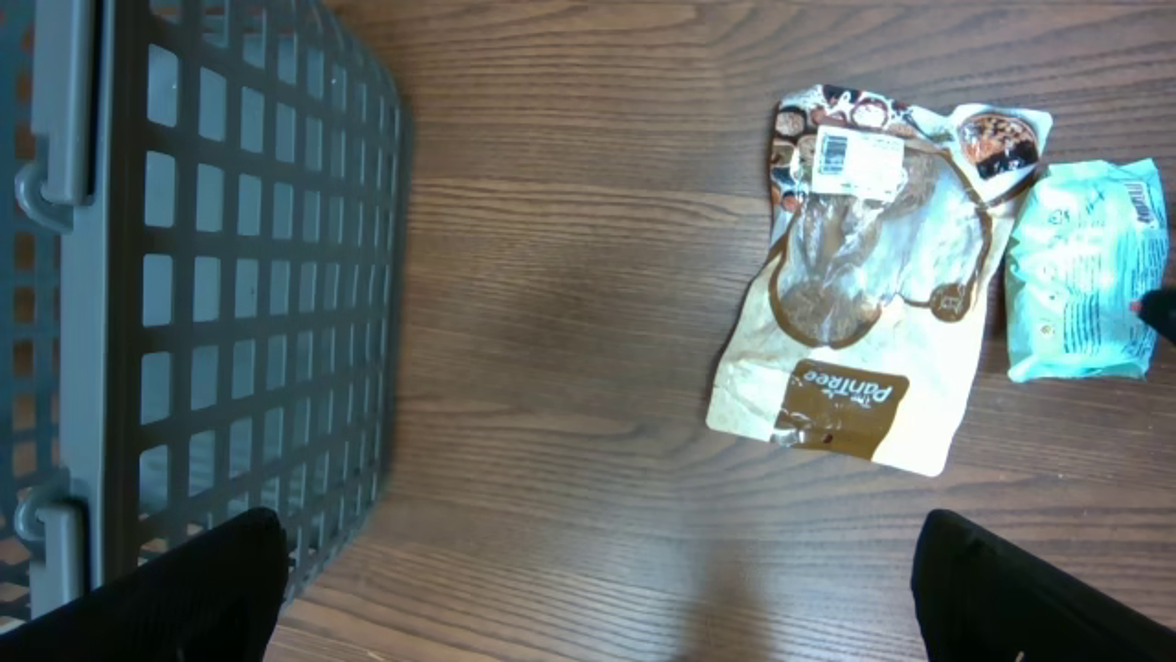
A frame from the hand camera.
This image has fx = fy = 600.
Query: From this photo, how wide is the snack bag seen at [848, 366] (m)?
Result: 0.129
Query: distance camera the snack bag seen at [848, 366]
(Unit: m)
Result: 0.371
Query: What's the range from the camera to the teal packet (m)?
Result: 0.332
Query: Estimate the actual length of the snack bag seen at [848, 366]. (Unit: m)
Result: 0.220
